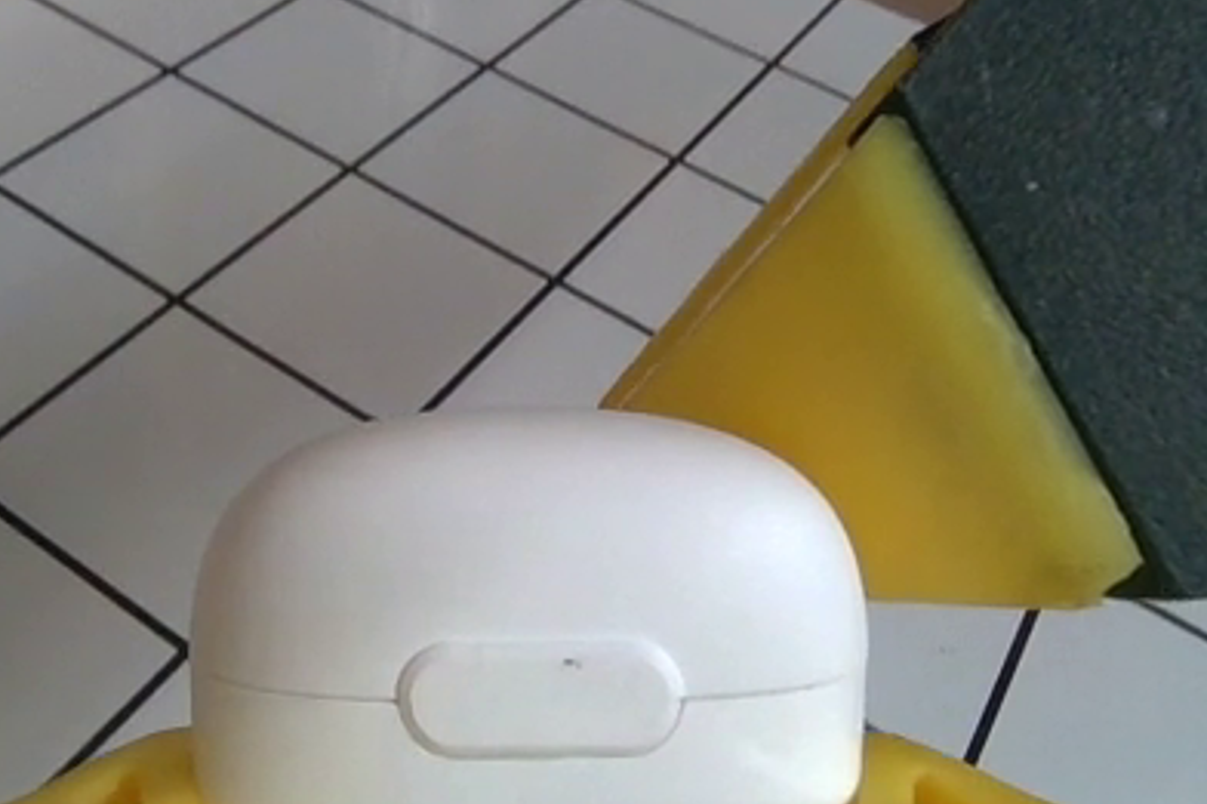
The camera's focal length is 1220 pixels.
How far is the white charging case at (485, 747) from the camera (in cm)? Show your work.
Actual span: about 4.2 cm
Edge pixels: (195, 747), (857, 747)
Apparent span = 857 - 195 = 662 px
Distance = focal length * actual span / apparent span = 1220 * 4.2 / 662 = 7.7 cm
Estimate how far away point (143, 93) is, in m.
0.515
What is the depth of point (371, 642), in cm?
7.2
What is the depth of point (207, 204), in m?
0.474
